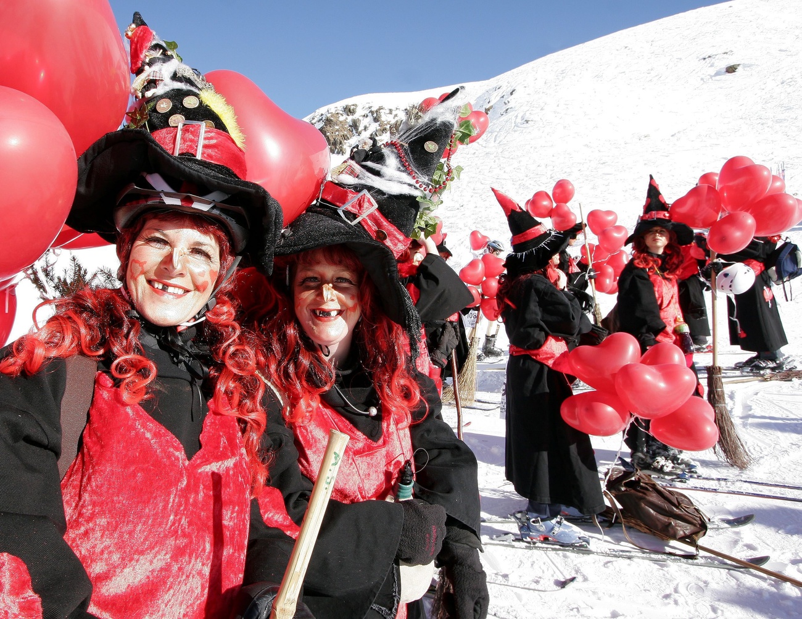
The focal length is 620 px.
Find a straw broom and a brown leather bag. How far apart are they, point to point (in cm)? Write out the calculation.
Straw broom: at (720, 401), depth ≈ 403.1 cm
Brown leather bag: at (654, 508), depth ≈ 314.2 cm
Gap across the image ≈ 89.4 cm
Depth gap = 403.1 - 314.2 = 88.9 cm
Distance = sqrt(gap across the image^2 + depth gap^2) = sqrt(89.4^2 + 88.9^2) = 126.1 cm
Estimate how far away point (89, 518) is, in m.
1.240
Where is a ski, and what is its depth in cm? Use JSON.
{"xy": [624, 552], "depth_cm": 300.3}
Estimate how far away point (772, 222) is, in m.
3.805
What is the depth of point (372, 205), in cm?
174.7
